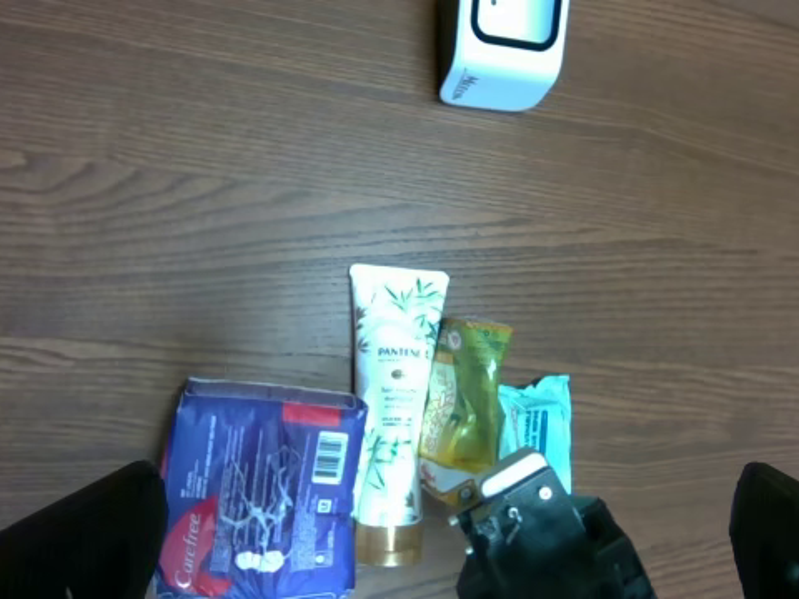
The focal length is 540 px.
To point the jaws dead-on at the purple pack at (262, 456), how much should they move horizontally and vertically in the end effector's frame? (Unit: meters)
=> 0.111 meters left, 0.162 meters down
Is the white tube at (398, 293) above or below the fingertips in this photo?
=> Above
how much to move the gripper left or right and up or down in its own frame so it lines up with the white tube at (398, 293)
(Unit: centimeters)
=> 3.2 centimeters left, 10.4 centimeters down
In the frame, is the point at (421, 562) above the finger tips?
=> No
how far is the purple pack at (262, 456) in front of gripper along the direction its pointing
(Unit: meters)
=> 0.188 meters
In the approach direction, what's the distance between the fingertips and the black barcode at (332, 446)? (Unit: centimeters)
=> 20.3 centimeters
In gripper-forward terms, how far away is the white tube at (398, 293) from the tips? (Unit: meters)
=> 0.302 meters
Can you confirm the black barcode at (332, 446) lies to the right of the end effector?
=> No
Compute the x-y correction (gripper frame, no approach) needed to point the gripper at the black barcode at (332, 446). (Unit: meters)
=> 0.070 meters left, 0.166 meters down
